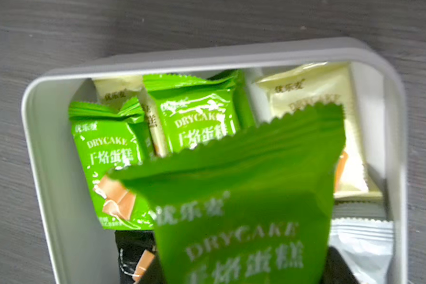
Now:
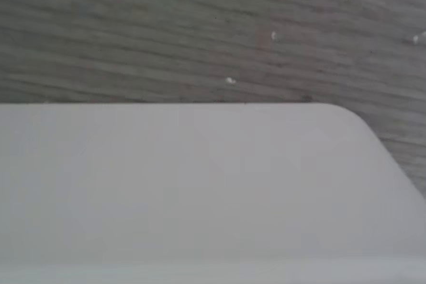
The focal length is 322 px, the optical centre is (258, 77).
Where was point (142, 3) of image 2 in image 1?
out of view
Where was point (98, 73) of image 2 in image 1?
[241, 30]
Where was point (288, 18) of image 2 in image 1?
out of view
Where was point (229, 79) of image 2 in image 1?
[302, 27]
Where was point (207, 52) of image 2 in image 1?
[292, 14]
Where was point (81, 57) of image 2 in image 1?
[234, 22]
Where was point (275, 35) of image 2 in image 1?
[325, 2]
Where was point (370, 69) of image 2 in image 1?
[380, 16]
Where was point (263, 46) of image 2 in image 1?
[319, 8]
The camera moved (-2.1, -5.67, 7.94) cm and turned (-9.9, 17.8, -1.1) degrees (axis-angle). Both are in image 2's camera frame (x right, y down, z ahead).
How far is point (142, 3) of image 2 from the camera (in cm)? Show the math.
In image 1: out of view, so can't triangulate
Depth by eye ≈ 8.4 cm
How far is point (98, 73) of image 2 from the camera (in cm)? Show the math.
In image 1: (241, 30)
Lens distortion: small
Without the rotation = (241, 30) rotated by (9.9, -17.8, 1.1) degrees = (134, -36)
Disparity in y = -36 - 73 = -109 px
Pixels from centre = -36 - 77 = -113 px
Depth = (focal length * move down - pixels from centre * move ahead) / disparity = (322 * (-5.67) - (-113) * 7.94) / (-109) = (-1825.74 - (-897.22)) / (-109) = -928.52 / (-109) = 8.5 cm
